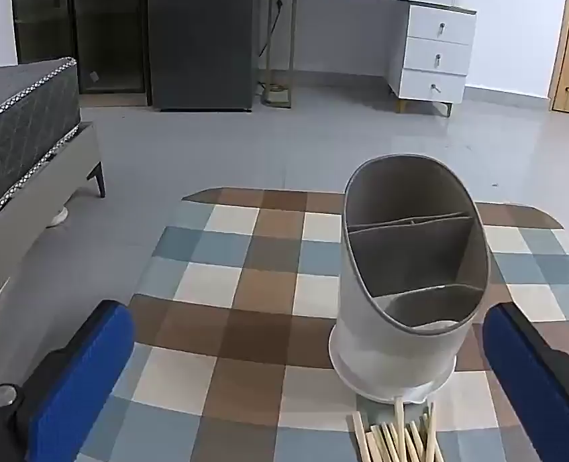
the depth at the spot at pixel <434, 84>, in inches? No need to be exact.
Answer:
About 71 inches.
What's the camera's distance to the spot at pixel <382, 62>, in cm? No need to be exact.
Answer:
About 219 centimeters.
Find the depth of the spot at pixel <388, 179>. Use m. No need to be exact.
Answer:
About 0.31 meters.
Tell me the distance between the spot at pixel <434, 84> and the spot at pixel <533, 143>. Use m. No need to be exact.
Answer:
About 0.59 meters.
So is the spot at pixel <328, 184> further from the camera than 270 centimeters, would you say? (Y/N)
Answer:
N.
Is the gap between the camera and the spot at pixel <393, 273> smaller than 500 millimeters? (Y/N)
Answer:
Y.
